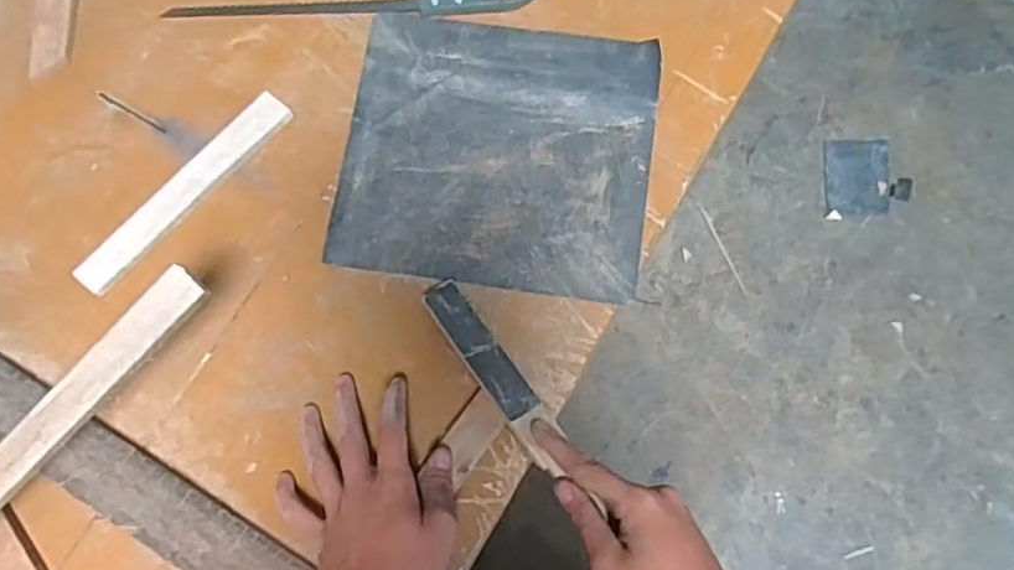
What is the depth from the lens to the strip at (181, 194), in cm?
57.6
